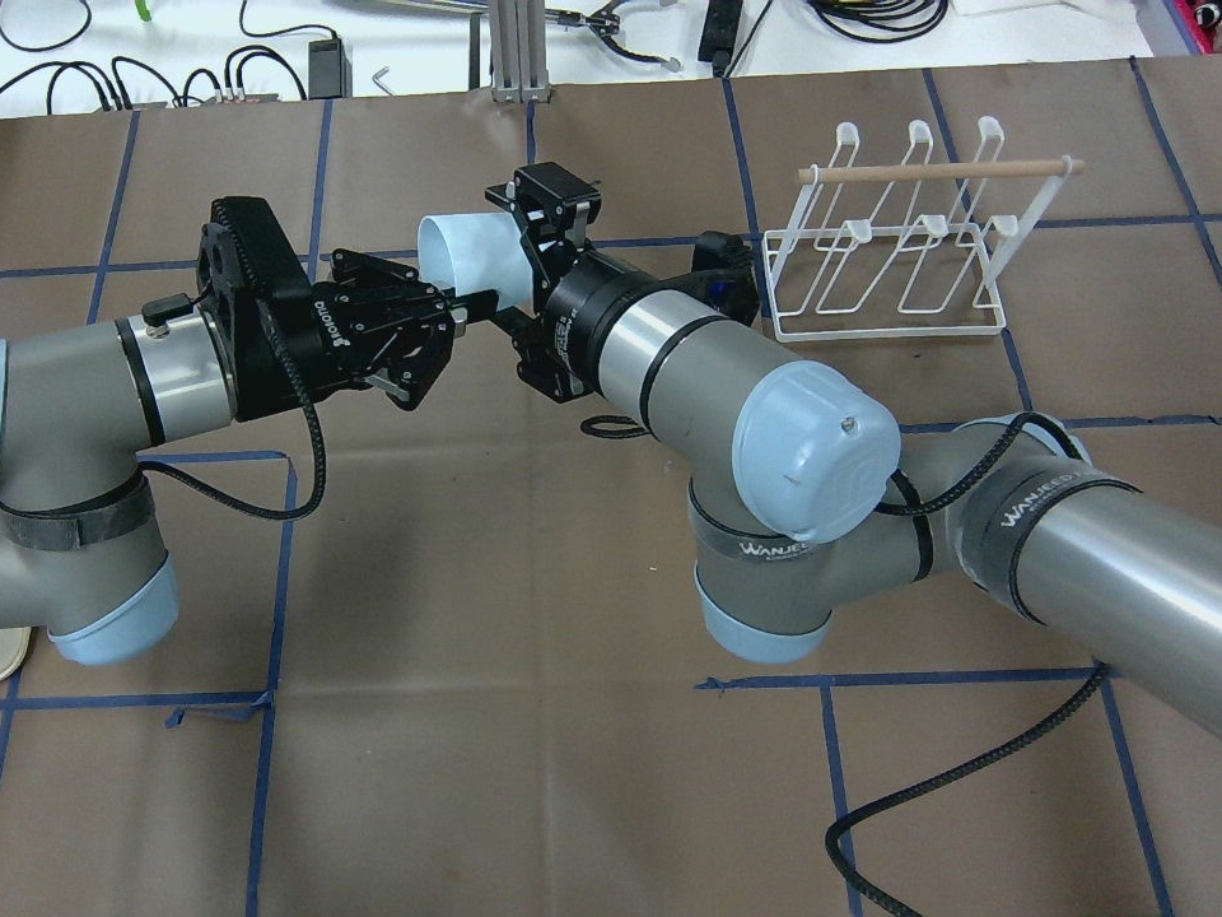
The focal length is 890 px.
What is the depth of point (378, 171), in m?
1.042
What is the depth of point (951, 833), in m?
0.722
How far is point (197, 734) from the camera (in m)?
0.785
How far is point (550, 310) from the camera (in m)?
0.528
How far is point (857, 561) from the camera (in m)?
0.480
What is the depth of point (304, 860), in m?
0.740
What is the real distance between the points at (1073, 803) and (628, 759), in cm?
36.2
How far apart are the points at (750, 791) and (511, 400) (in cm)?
42.6
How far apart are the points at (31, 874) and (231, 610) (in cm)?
26.4
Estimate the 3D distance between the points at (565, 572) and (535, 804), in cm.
20.4
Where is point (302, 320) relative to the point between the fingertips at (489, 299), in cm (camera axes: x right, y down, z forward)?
-10.6, 2.7, -8.7
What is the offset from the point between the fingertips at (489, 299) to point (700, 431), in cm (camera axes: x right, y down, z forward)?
10.8, 9.4, -16.9
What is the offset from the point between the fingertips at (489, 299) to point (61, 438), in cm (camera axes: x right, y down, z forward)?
-22.1, 9.7, -13.6
